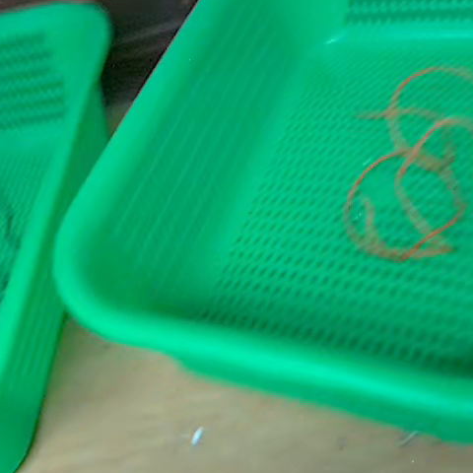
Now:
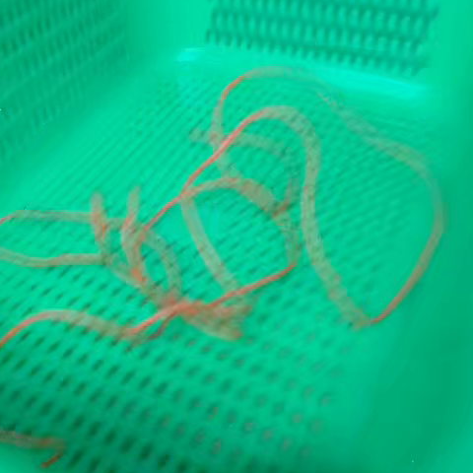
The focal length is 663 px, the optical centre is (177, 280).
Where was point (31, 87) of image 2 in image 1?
[239, 111]
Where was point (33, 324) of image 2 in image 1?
[300, 284]
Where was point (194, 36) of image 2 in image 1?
[337, 24]
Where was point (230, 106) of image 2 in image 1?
[381, 83]
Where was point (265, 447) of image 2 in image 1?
out of view
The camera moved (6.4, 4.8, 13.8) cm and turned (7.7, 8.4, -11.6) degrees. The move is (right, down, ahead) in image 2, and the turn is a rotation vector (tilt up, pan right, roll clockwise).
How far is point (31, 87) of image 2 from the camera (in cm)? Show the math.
Match in image 1: (239, 111)
Lens distortion: small, but non-square pixels can throw off triangulation
Depth by eye ≈ 33.5 cm
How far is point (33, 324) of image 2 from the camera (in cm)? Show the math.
Match in image 1: (300, 284)
Lens distortion: small
Without the rotation = (300, 284) rotated by (-7.7, -8.4, 11.6) degrees = (191, 387)
Parallax in x = 191 − 33 = 158 px
Pixels from centre = 191 − 177 = 14 px
Depth = (focal length × move right − pixels from centre × move ahead) / parallax = (663 × 6.4 − 14 × 13.8) / 158 = (4243.2 − 193.2) / 158 = 4050 / 158 = 25.6 cm
